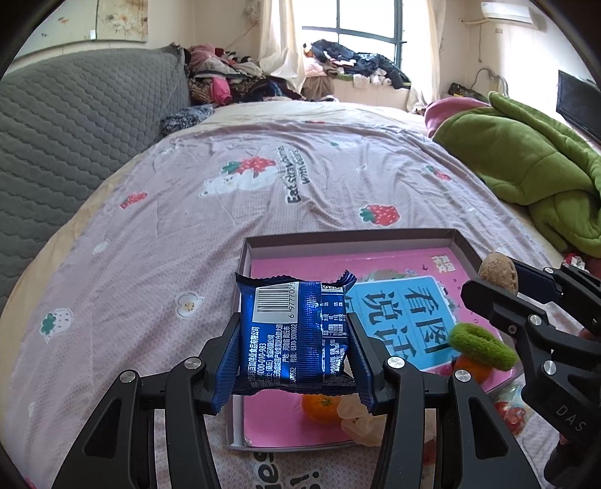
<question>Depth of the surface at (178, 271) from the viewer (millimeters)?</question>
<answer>About 264 mm</answer>
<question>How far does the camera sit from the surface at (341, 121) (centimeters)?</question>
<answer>About 82.6 cm</answer>
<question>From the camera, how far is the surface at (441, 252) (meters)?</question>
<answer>About 0.285 m</answer>
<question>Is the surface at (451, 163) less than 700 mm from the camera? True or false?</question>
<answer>True</answer>
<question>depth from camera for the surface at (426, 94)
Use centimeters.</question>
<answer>About 184.3 cm</answer>
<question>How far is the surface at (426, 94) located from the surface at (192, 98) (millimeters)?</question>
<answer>About 2411 mm</answer>
